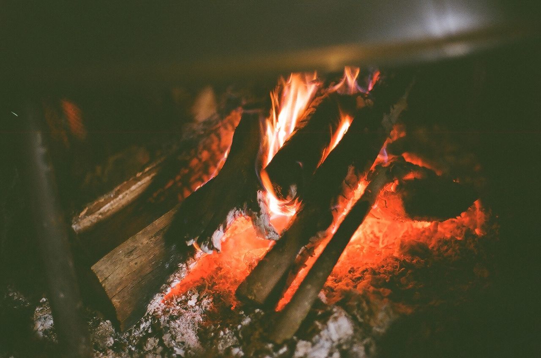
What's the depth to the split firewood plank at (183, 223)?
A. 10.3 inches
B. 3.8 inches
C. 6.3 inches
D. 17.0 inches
D.
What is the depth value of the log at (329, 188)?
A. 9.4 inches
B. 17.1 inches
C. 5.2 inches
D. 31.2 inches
B.
